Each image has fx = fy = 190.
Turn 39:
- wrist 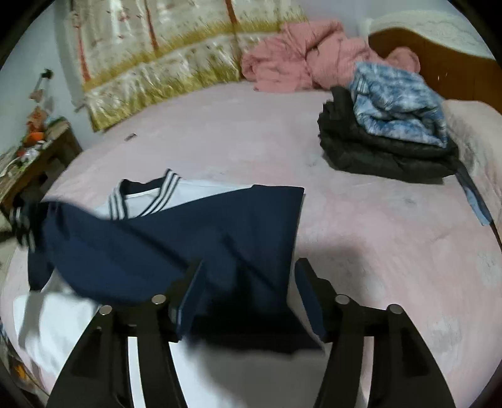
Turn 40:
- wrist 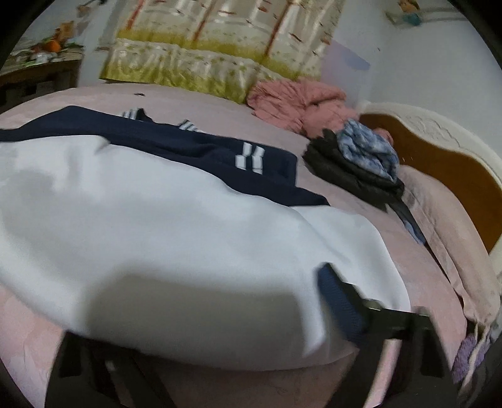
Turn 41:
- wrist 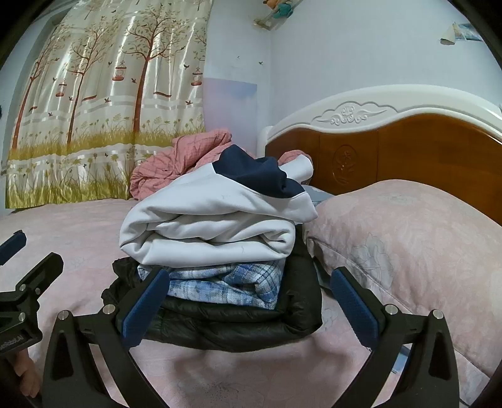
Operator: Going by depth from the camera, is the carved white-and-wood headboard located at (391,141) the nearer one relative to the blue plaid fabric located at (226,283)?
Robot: no
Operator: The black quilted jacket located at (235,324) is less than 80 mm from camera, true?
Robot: no
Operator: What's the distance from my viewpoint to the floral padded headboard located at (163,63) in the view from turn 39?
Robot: Roughly 874 mm.
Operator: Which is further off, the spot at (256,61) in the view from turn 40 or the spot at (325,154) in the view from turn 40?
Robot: The spot at (256,61) in the view from turn 40, it's more distant.
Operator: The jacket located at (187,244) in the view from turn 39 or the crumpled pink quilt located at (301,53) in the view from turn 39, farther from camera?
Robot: I'd go with the crumpled pink quilt.
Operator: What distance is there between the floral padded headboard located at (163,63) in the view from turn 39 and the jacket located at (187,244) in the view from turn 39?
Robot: Just about 1285 mm.
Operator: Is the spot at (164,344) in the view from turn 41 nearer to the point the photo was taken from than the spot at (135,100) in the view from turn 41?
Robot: yes
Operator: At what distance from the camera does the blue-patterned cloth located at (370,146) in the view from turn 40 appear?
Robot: I'd say 394 mm.
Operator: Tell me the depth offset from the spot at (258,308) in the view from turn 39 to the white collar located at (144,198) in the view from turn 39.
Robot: The gap is 157 mm.
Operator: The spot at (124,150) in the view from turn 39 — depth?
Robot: About 604 mm from the camera.
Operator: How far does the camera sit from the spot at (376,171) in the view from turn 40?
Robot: Depth: 400 mm.
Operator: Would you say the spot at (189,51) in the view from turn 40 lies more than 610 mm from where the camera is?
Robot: yes
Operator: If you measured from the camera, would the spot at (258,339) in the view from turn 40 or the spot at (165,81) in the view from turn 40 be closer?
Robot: The spot at (258,339) in the view from turn 40 is nearer the lens.
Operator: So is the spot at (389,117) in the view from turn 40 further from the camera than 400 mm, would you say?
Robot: yes
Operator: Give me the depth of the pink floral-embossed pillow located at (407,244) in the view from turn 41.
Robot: Approximately 185 mm.
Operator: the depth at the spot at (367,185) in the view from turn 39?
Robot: It's 273 mm away.
